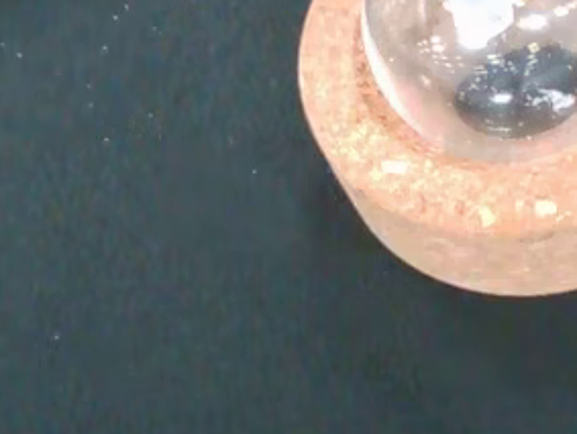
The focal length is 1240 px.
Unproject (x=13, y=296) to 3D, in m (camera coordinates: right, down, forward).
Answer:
(-0.055, 0.016, 0.261)

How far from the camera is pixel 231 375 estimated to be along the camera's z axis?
0.783ft

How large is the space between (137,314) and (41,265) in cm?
2.6

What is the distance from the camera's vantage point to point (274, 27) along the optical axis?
272 mm

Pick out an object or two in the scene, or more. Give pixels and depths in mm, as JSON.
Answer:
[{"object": "flask", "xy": [502, 33], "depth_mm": 202}]

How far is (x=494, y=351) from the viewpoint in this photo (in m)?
0.22

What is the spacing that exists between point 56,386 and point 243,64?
78mm

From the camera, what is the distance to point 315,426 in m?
0.23

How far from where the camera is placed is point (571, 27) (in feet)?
0.67

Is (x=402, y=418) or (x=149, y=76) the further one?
(x=149, y=76)

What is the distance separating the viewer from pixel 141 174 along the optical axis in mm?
265

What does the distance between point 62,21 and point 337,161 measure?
0.321ft

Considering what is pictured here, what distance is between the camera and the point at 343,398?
0.23m

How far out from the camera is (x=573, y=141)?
0.677ft

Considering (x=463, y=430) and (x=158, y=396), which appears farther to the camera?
(x=158, y=396)

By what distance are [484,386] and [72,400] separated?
0.08 meters

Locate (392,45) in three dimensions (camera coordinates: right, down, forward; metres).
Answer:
(0.018, -0.030, 0.217)

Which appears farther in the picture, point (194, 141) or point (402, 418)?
point (194, 141)
